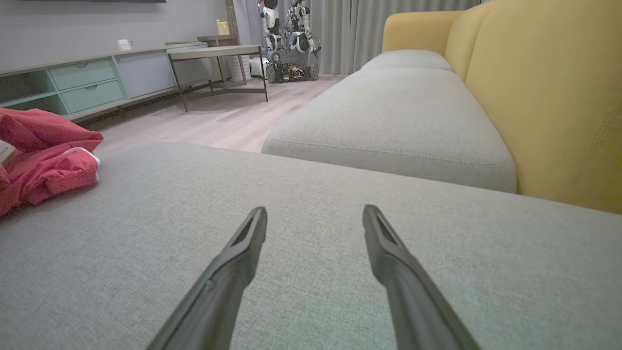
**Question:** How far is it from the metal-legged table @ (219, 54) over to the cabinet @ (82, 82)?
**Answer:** I'd say 0.96 m.

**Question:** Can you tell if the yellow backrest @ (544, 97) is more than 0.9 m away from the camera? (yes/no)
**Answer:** no

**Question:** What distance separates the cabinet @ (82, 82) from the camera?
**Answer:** I'd estimate 1.58 m.

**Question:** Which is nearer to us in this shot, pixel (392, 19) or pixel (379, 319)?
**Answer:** Pixel (379, 319) is closer.

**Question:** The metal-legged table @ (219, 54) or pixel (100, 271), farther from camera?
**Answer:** I'd go with the metal-legged table @ (219, 54).

